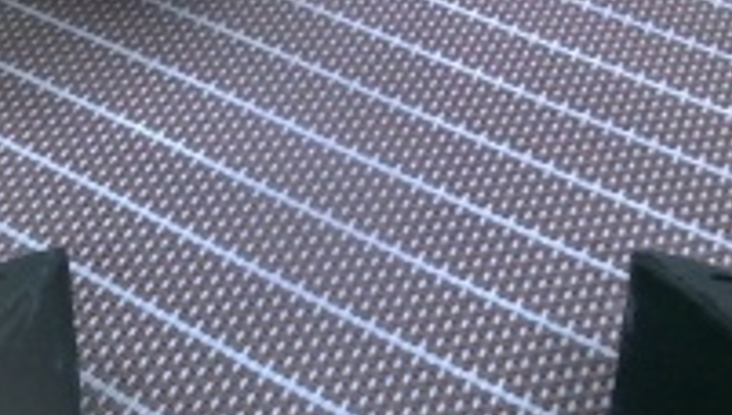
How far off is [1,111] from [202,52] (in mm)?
35

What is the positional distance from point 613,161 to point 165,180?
7.1cm

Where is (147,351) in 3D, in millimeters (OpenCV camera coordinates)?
(-30, 20, 106)

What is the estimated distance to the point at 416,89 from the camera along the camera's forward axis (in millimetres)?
137

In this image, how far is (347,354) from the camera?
0.359ft

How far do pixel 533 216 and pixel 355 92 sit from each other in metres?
0.036

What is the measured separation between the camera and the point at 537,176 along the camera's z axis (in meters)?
0.129

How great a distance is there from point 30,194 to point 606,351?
3.47 inches

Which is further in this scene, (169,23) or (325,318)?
(169,23)

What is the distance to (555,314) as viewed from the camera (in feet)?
0.380

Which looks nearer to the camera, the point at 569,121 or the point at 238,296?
the point at 238,296

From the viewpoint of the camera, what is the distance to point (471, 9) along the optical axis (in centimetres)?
14.8

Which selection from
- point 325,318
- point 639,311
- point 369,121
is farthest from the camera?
point 369,121

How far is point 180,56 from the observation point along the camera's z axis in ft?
0.447

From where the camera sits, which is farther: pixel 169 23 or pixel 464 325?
pixel 169 23

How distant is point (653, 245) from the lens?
124 millimetres

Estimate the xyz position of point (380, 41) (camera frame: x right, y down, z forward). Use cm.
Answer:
(0.2, -2.9, 14.2)

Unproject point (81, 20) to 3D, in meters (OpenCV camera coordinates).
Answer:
(-0.051, -0.034, 0.139)

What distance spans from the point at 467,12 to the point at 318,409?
79 mm

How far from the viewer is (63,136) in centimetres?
12.5

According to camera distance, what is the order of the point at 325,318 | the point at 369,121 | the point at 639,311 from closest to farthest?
the point at 639,311
the point at 325,318
the point at 369,121

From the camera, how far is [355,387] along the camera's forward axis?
10.7cm

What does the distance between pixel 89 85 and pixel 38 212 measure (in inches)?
1.02
